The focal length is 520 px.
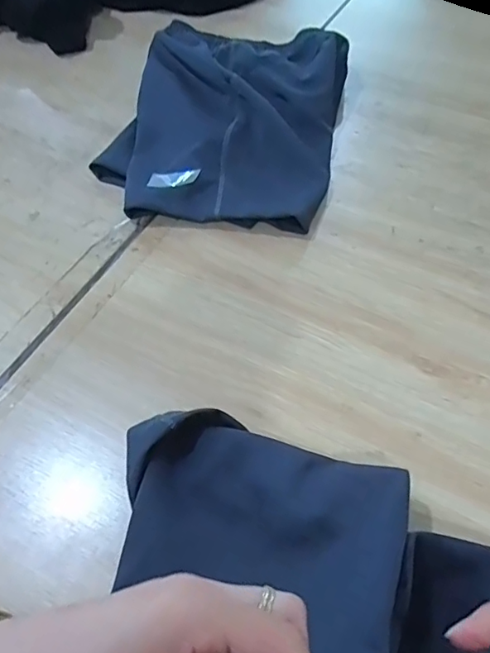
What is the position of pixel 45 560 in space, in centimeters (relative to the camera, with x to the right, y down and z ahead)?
(-14.4, 16.9, 37.8)

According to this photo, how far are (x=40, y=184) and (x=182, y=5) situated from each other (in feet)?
1.346

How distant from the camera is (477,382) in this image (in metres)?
0.445

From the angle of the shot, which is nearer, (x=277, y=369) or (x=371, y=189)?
(x=277, y=369)

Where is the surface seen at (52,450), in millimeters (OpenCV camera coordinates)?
(-156, 101, 425)

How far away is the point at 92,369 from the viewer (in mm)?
467

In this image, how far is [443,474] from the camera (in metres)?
0.404

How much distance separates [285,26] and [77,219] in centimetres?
47.0

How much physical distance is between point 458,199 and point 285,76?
266mm

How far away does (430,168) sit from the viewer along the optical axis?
0.596 meters

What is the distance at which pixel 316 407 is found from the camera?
43.8 centimetres

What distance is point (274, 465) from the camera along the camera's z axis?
0.389 meters

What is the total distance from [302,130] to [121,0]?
16.74 inches

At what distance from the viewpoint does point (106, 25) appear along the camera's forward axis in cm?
80.4

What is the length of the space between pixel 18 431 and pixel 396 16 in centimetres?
88.5

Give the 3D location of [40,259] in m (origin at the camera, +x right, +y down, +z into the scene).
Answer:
(-0.211, -0.070, 0.539)

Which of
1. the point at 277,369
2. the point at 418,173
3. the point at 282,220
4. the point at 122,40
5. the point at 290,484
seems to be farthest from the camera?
the point at 122,40

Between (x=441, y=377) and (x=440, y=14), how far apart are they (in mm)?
826

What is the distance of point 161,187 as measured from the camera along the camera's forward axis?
570 mm

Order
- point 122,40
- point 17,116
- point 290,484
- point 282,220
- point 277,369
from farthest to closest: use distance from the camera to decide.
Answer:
point 122,40 → point 17,116 → point 282,220 → point 277,369 → point 290,484

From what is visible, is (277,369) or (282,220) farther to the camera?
(282,220)

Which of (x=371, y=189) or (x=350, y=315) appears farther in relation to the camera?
(x=371, y=189)

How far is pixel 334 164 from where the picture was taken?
611 millimetres
